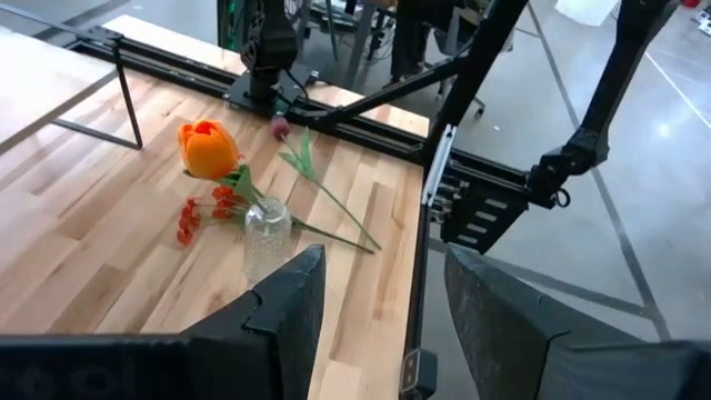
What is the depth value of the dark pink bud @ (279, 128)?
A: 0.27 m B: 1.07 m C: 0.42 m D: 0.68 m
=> D
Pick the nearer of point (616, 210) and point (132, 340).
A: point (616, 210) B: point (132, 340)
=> B
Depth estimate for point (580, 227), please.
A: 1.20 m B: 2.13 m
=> B
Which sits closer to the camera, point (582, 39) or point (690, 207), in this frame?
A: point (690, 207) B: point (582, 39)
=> A
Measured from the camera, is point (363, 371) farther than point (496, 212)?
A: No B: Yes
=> A
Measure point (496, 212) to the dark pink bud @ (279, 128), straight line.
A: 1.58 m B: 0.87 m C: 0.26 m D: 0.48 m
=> D
